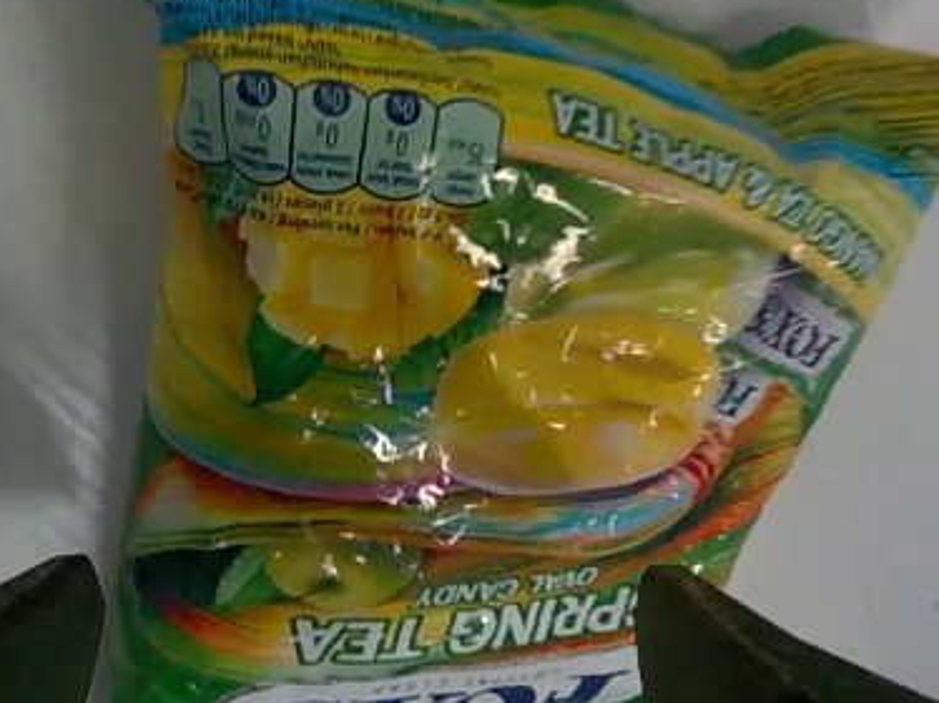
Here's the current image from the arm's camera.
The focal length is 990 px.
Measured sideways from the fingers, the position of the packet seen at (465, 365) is 0.014 meters to the right.
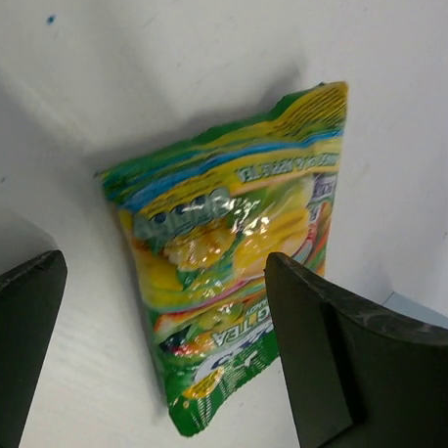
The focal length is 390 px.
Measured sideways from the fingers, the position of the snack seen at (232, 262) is 0.030 meters to the right.
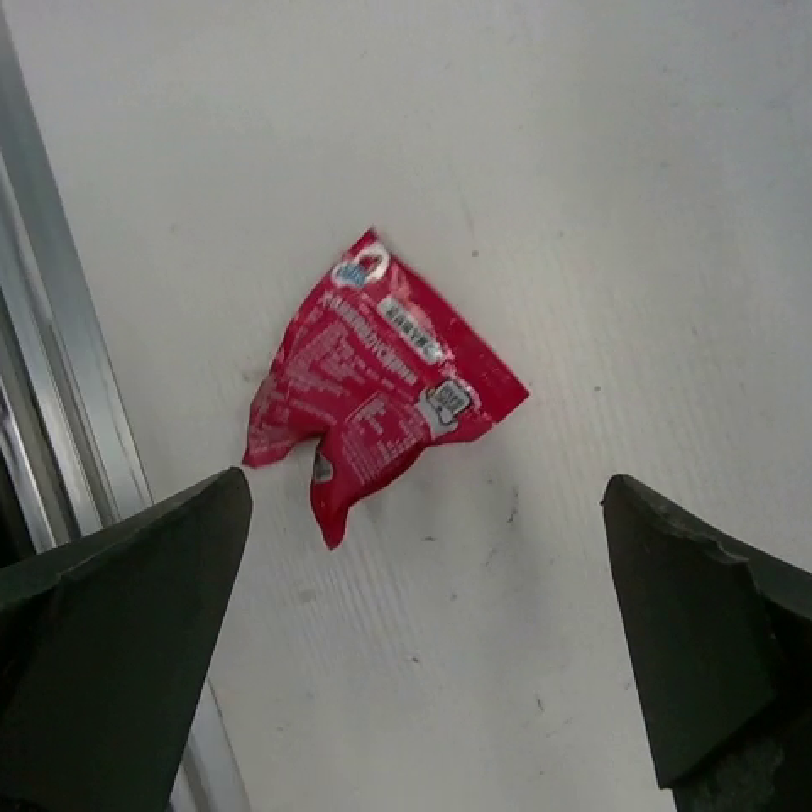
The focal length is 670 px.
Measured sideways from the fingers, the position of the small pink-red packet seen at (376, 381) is 0.023 meters to the left.
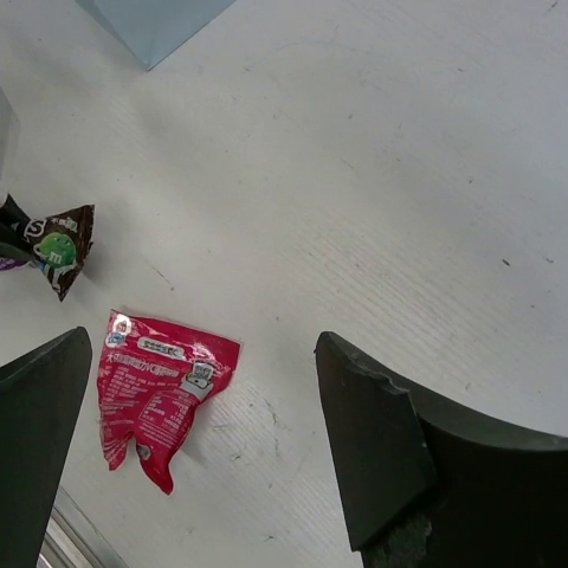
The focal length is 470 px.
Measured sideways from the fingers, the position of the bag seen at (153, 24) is 0.040 meters to the left.
